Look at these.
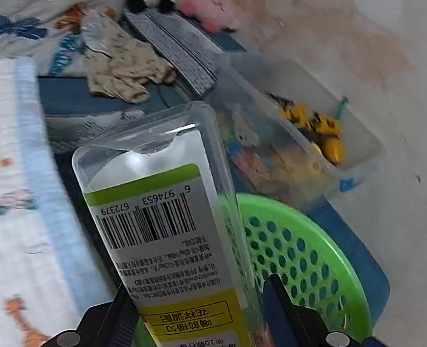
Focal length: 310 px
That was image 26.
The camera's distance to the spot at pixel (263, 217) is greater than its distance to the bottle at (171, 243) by 27.6cm.
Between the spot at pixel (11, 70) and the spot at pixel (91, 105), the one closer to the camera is the spot at pixel (11, 70).
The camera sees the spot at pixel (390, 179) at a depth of 78.9cm.
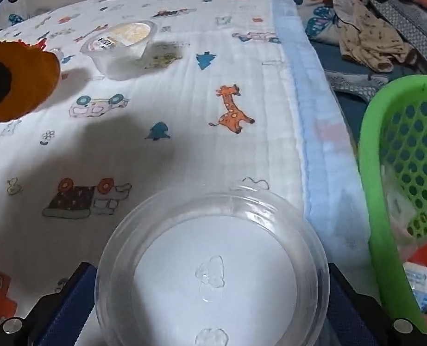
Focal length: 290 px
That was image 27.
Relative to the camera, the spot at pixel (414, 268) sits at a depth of 22.4cm.
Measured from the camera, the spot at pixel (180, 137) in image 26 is 8.7cm away.
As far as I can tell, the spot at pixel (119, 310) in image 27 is 10.9cm from the camera.
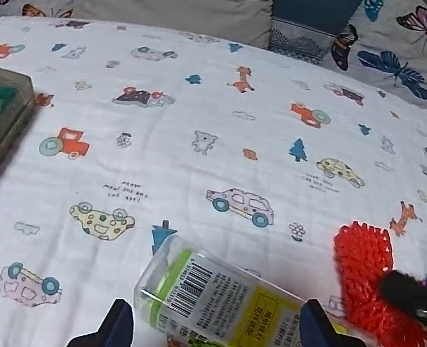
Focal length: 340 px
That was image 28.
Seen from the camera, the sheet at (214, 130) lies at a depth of 31.6cm.
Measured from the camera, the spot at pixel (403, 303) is 15.7cm away.
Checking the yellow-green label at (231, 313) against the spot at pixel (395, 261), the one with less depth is the yellow-green label at (231, 313).
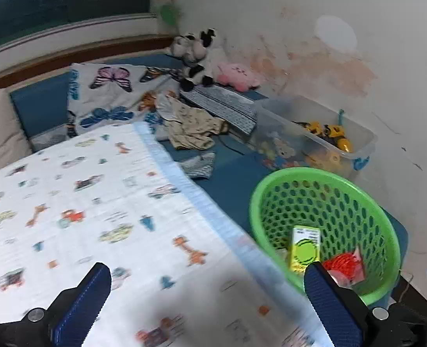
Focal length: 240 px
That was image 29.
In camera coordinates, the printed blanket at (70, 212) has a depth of 32.3cm.
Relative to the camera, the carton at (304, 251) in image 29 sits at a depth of 37.6cm.
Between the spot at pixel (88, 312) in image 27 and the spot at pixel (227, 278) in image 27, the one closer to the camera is the spot at pixel (88, 312) in image 27.
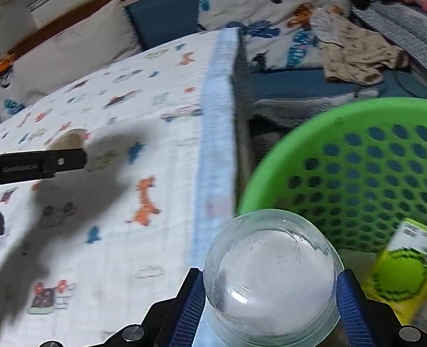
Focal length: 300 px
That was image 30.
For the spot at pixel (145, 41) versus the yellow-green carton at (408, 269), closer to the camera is the yellow-green carton at (408, 269).
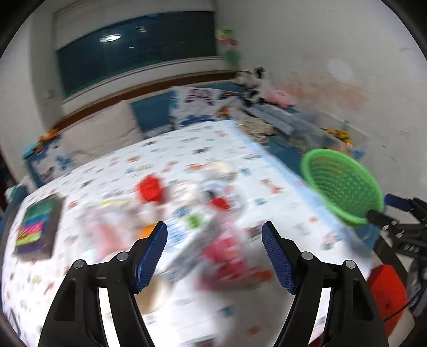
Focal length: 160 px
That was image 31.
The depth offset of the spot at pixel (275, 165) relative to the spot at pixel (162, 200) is 9.5cm.
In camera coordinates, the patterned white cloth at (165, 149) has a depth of 49.8cm.
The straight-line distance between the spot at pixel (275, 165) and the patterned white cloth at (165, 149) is 32.9cm.
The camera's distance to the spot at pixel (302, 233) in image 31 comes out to 24.9cm.
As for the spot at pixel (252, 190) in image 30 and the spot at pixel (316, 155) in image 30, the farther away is the spot at pixel (316, 155) in image 30.
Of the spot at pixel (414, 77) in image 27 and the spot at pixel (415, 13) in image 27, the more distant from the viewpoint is the spot at pixel (415, 13) in image 27.
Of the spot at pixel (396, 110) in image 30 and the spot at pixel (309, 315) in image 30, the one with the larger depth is the spot at pixel (396, 110) in image 30.
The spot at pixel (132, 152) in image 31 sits 50.9cm from the camera.
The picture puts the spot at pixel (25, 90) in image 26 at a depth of 35.4cm.
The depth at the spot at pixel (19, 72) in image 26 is 37.2cm.
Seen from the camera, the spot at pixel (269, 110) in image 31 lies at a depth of 113.1cm.
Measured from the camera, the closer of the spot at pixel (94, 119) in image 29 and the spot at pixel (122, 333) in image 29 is the spot at pixel (122, 333) in image 29.
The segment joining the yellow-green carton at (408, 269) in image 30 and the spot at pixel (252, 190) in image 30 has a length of 14.1cm.
